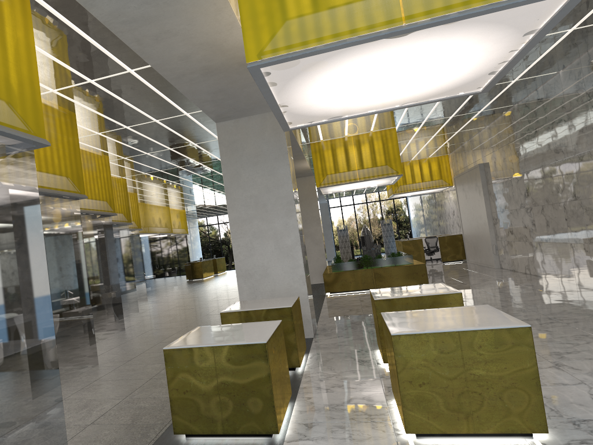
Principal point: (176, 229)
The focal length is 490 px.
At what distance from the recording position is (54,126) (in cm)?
1072

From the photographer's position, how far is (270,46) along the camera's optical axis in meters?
5.11

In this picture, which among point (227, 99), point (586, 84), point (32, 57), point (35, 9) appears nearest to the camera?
point (32, 57)

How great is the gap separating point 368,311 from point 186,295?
13952mm

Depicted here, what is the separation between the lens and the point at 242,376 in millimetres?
5788

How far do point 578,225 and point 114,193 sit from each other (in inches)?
606

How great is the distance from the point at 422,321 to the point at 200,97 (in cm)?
610

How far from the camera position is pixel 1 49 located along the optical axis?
5688 millimetres

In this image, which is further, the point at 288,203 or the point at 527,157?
the point at 527,157

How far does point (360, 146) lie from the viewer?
18.5 metres

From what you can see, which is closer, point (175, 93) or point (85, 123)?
point (175, 93)

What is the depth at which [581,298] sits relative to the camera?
12022 millimetres

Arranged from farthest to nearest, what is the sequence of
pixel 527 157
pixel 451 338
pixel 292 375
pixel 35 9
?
pixel 527 157 > pixel 292 375 > pixel 35 9 > pixel 451 338

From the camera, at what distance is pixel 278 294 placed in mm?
11634

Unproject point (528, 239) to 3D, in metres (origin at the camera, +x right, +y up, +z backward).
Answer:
(12.43, -0.32, -17.45)

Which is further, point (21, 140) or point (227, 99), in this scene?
point (227, 99)

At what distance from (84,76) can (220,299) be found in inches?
593

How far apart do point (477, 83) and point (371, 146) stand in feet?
38.7

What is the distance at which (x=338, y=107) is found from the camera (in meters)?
7.36

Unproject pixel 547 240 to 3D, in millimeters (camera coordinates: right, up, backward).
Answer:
(11885, -343, -15829)

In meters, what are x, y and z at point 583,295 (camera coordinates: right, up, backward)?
(10.18, -1.65, -12.37)

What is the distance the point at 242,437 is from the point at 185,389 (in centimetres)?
87

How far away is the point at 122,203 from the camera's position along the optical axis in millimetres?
21218
